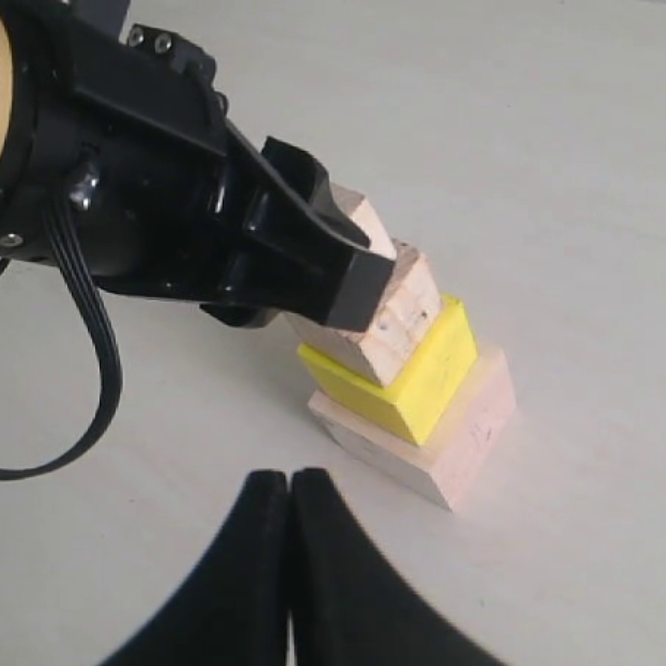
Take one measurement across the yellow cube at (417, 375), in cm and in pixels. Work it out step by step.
Actual span: about 7.9 cm
Edges: (338, 402), (478, 356)
Apparent span = sqrt((478 - 338)^2 + (402 - 356)^2) = 147 px
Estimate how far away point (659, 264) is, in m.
0.466
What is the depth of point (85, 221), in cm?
20.9
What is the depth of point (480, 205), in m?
0.538
